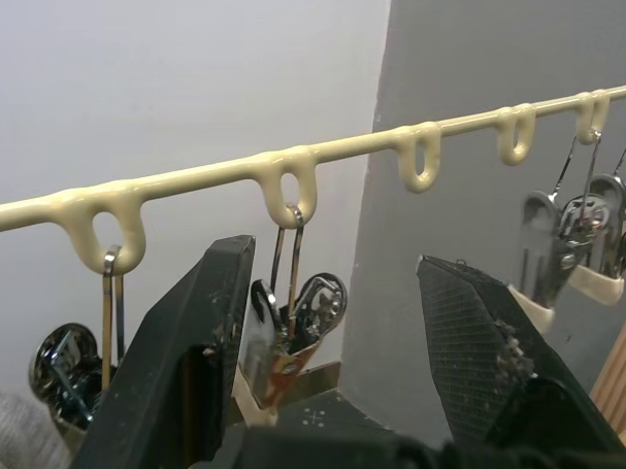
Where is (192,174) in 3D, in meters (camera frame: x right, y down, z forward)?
(-0.025, -0.012, 0.085)

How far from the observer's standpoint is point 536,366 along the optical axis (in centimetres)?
6.5

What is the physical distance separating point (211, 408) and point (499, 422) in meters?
0.049

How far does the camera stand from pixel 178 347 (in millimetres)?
63

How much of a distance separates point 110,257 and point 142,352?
24 mm

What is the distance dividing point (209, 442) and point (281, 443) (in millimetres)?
23

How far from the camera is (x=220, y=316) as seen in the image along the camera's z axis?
0.225ft

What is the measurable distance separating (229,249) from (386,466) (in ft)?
0.173

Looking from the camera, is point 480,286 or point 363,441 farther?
point 480,286

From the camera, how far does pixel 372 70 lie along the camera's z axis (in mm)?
925

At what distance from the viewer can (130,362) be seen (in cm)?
6.4

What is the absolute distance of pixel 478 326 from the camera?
0.077 m

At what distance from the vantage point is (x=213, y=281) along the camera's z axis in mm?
77

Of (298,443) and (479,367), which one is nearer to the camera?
(298,443)

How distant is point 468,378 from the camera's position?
7.8 cm

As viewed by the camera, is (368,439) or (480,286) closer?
(368,439)

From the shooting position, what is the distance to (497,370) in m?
0.070

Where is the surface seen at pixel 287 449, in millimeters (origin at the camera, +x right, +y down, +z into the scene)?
(-3, 28, 53)

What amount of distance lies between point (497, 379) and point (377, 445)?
0.089 ft

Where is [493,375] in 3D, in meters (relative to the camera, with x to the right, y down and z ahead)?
(0.031, 0.025, 0.070)
